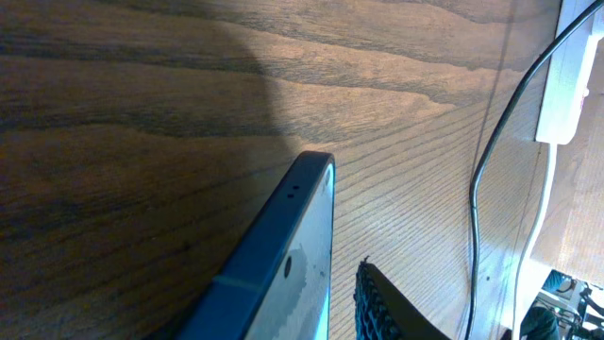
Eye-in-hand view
Prompt: Which is nearer in depth, the spot at pixel column 24, row 273 or the spot at pixel column 521, row 190? Use a full sentence.
Response: Of the spot at pixel column 24, row 273 and the spot at pixel column 521, row 190, the camera is closer to the spot at pixel column 24, row 273.

Prompt: Which one's nearer, the spot at pixel column 394, row 65 or the spot at pixel column 203, row 260? Use a full sentence.
Response: In the depth comparison of the spot at pixel column 394, row 65 and the spot at pixel column 203, row 260, the closer one is the spot at pixel column 203, row 260.

Prompt: Could you estimate how far the spot at pixel column 249, row 270 is from the camera in cm? Use a full sentence.
Response: The spot at pixel column 249, row 270 lies at roughly 5.7 cm from the camera.

Prompt: Distance of the spot at pixel column 58, row 204 from the lens in cm? Use a full sentence.
Response: The range from the camera to the spot at pixel column 58, row 204 is 6.4 cm.

Prompt: The spot at pixel column 94, row 78 is how far from the camera in cm? Use a full sentence.
Response: The z-distance from the camera to the spot at pixel column 94, row 78 is 6.4 cm.

